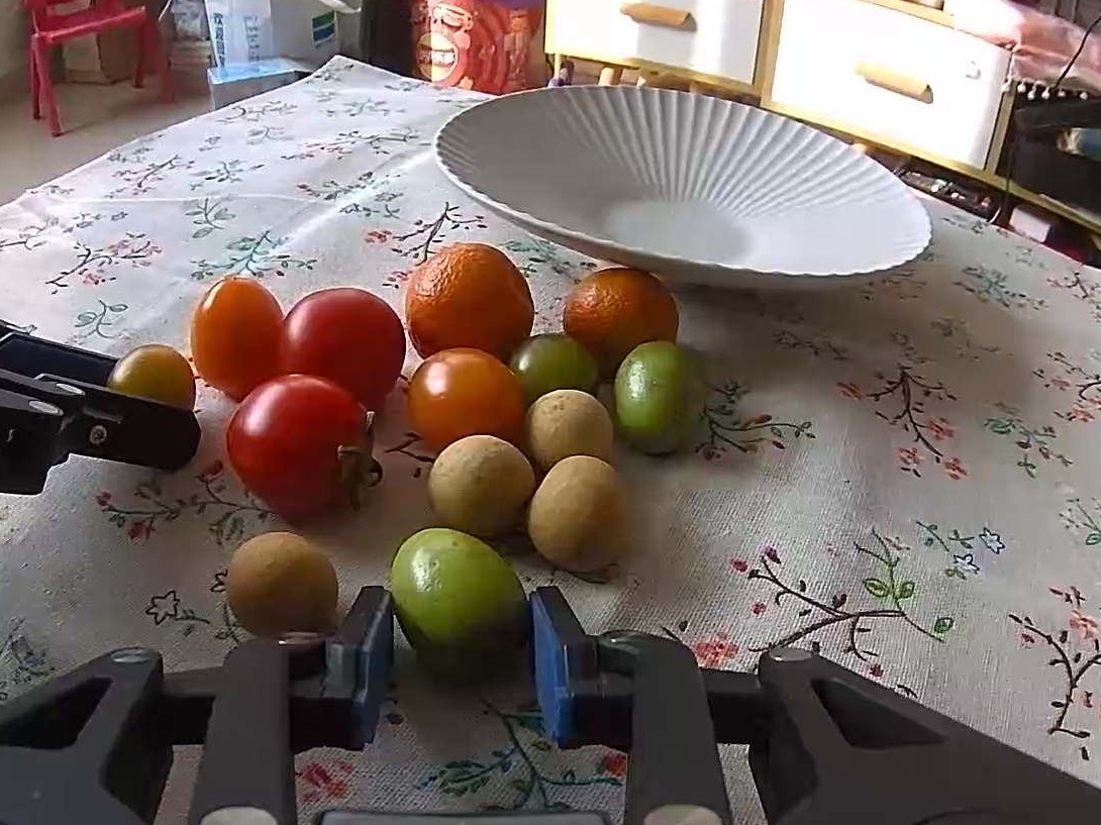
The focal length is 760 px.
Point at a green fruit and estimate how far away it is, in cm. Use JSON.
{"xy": [458, 600], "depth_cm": 13.3}
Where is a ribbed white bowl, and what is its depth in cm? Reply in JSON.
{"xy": [849, 191], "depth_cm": 29.4}
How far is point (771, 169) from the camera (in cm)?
32.6
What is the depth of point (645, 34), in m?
1.07
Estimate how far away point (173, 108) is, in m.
1.62
